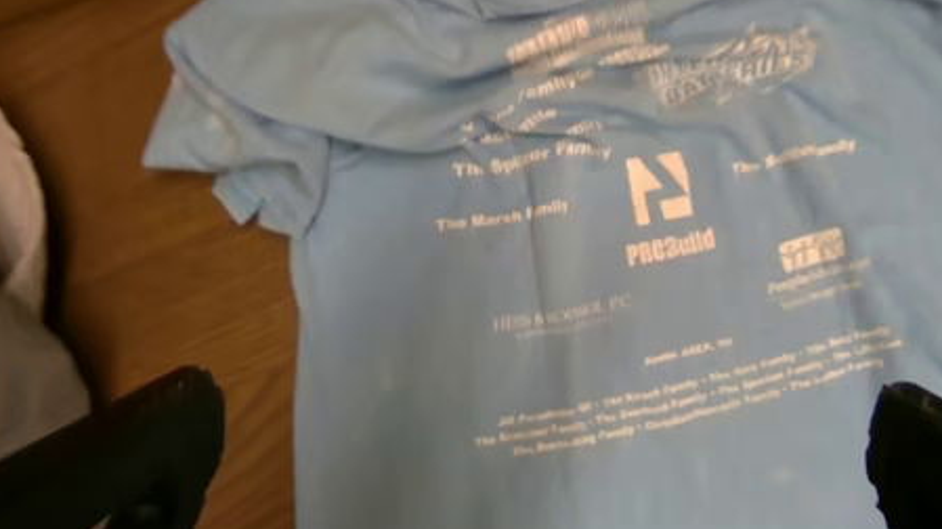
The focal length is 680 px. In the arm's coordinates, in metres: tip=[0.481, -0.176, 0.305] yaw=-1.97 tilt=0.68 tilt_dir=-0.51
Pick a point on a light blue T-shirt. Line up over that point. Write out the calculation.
Light blue T-shirt: pixel (628, 166)
Going straight down, the gripper lands at: (500, 341)
Gap right in the picture ≈ 0.076 m
Gap up in the picture ≈ 0.105 m
Picture right, in the arm's axes = (cos(yaw), sin(yaw)) = (cos(-1.97), sin(-1.97)) = (-0.389, -0.921)
Picture up, in the arm's axes = (-sin(yaw), cos(yaw)) = (0.921, -0.389)
Move = gap right × picture right + gap up × picture up = 0.076 × (-0.389, -0.921) + 0.105 × (0.921, -0.389) = (0.067, -0.111) m
New position = tip + move = (0.481, -0.176) + (0.067, -0.111) = (0.548, -0.287) m
Length of the move = √(0.067² + (-0.111)²) = 0.130 m
Lined up to begin with (within 0.02 m)? 0.130 ≥ 0.02, so no
